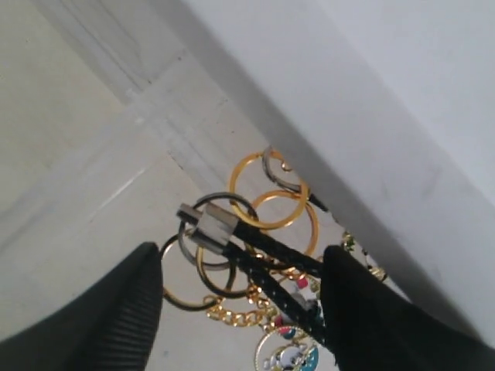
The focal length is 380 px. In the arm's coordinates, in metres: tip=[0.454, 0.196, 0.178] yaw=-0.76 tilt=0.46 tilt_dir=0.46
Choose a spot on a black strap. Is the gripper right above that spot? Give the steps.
Black strap: at (267, 247)
Where the gripper would land: (239, 265)
Offset right in the picture ≈ 0.010 m
Offset up in the picture ≈ 0.005 m
Picture right, in the arm's axes = (cos(yaw), sin(yaw)) = (cos(-0.76), sin(-0.76)) = (0.725, -0.689)
Picture up, in the arm's axes = (-sin(yaw), cos(yaw)) = (0.689, 0.725)
Move = offset right × picture right + offset up × picture up = 0.010 × (0.725, -0.689) + 0.005 × (0.689, 0.725) = (0.011, -0.003) m
Goal = tip + move = (0.454, 0.196) + (0.011, -0.003) = (0.465, 0.193) m
Distance to move = √(0.011² + (-0.003)²) = 0.011 m
Lined up (within 0.02 m)? 0.011 < 0.02, so yes
